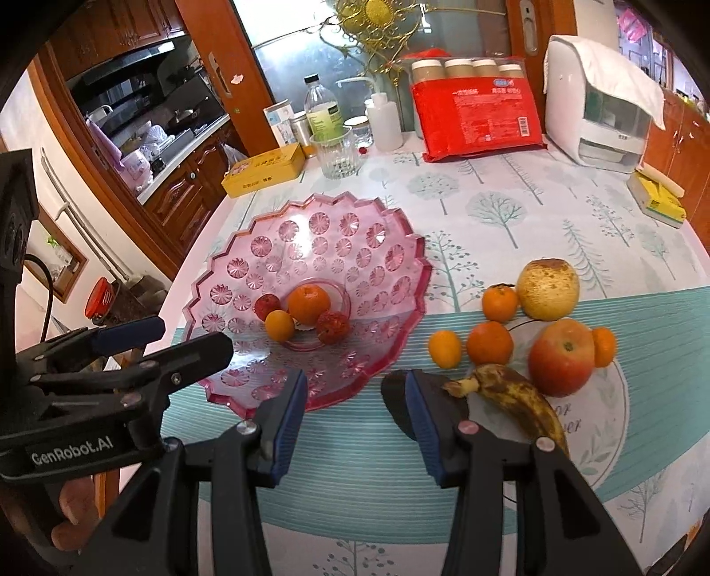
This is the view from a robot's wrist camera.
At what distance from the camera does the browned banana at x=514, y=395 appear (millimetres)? 183 millimetres
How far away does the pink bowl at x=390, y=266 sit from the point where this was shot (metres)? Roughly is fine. 0.28 metres
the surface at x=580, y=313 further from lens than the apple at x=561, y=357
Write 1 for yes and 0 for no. 1
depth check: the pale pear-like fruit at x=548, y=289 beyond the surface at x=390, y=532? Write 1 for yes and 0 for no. 1
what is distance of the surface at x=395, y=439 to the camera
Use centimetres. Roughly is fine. 22 centimetres
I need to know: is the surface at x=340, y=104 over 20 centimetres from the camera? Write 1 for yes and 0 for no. 1
